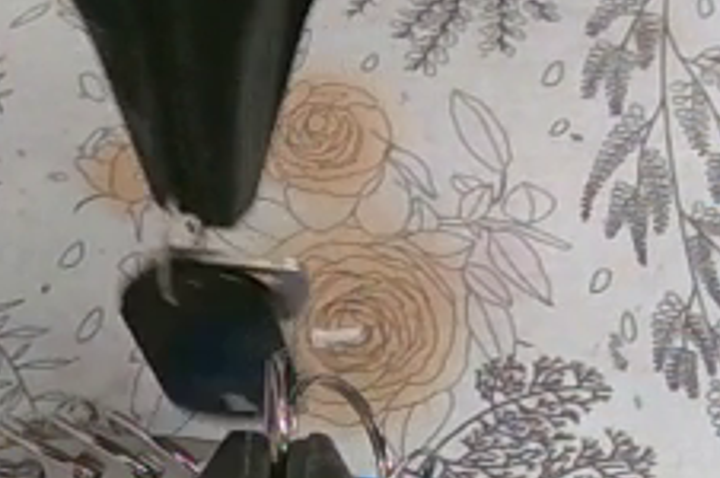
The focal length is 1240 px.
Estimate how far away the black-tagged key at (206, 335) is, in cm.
16.7
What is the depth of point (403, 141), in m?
0.242
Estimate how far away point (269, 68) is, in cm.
14.2
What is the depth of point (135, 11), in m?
0.124
